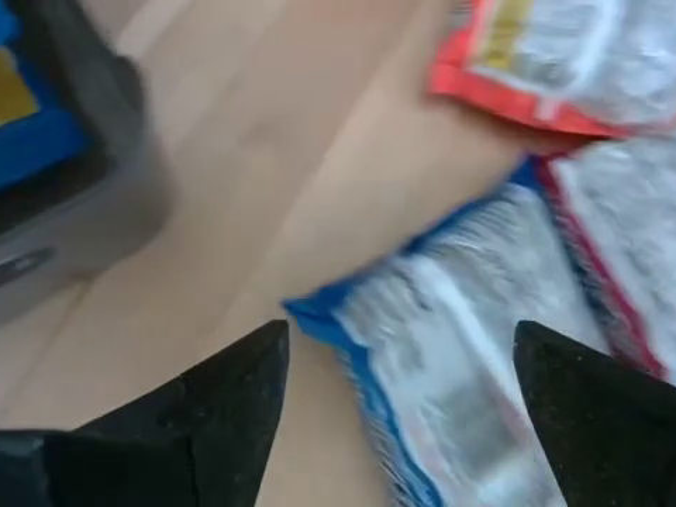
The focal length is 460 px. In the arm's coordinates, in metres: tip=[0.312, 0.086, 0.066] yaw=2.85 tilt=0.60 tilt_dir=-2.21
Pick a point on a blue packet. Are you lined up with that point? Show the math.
Blue packet: pixel (417, 317)
Where the gripper would land, going straight down: (355, 342)
Gap right in the picture ~ 0.020 m
Gap up in the picture ~ 0.008 m
Picture right, in the arm's axes = (cos(yaw), sin(yaw)) = (cos(2.85), sin(2.85)) = (-0.958, 0.287)
Picture up, in the arm's axes = (-sin(yaw), cos(yaw)) = (-0.287, -0.958)
Move = gap right * picture right + gap up * picture up = 0.020 * (-0.958, 0.287) + 0.008 * (-0.287, -0.958) = (-0.021, -0.002) m
Target = tip + move = (0.312, 0.086) + (-0.021, -0.002) = (0.291, 0.084) m
Distance to move = sqrt((-0.021)**2 + (-0.002)**2) = 0.021 m
Lined up (within 0.02 m)? 0.021 >= 0.02, so no
